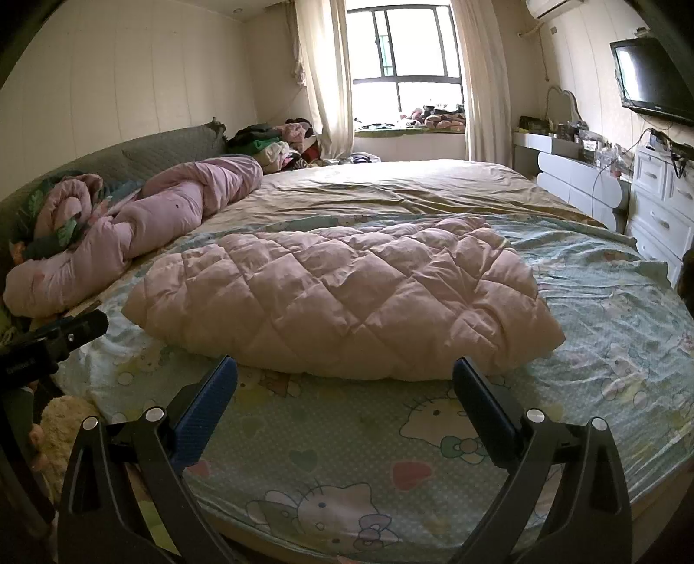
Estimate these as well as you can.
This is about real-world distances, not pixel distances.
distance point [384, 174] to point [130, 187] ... 1.265 m
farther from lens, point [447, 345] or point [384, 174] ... point [384, 174]
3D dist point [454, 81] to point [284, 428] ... 3.831 m
